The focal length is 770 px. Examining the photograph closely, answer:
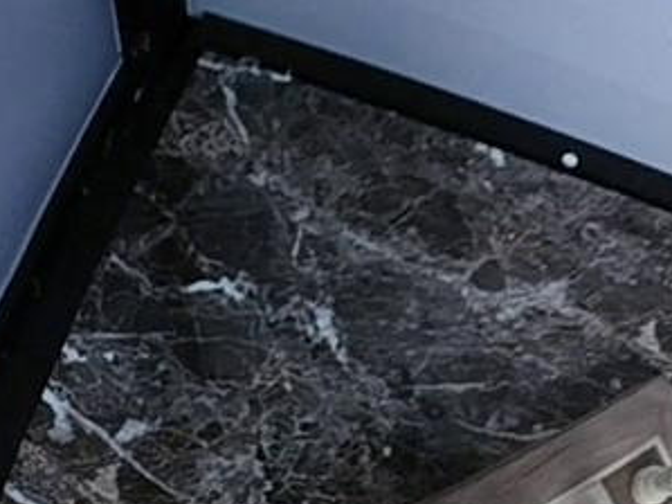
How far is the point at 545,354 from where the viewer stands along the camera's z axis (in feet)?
1.114

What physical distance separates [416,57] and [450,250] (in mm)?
102

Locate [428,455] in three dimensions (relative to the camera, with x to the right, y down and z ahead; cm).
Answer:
(3.9, 8.6, 31.6)

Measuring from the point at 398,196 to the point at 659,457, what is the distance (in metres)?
0.167

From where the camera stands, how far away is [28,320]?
0.327 m

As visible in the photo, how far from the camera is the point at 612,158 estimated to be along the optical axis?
0.396 meters

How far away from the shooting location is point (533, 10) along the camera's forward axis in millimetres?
326

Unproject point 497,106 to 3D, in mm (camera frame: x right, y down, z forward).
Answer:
(85, -75, 395)

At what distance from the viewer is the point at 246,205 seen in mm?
348

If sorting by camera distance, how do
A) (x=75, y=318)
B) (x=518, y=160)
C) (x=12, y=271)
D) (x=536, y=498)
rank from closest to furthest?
(x=536, y=498)
(x=75, y=318)
(x=12, y=271)
(x=518, y=160)

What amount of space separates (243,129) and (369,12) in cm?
8.4

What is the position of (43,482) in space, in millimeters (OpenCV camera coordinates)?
(-117, 95, 290)

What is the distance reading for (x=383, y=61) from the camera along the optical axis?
39.2cm

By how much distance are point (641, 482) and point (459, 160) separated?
0.174 metres

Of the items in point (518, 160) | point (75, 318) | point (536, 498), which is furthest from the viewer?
point (518, 160)

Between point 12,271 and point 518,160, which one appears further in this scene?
point 518,160

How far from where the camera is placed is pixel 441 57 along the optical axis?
37.6 centimetres

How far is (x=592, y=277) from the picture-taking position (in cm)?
35.7

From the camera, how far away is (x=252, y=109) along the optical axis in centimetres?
36.7

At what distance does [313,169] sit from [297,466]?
13.6 cm

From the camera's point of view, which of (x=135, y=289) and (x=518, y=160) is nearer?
(x=135, y=289)

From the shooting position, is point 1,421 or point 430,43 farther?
point 430,43

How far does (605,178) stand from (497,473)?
0.179 m
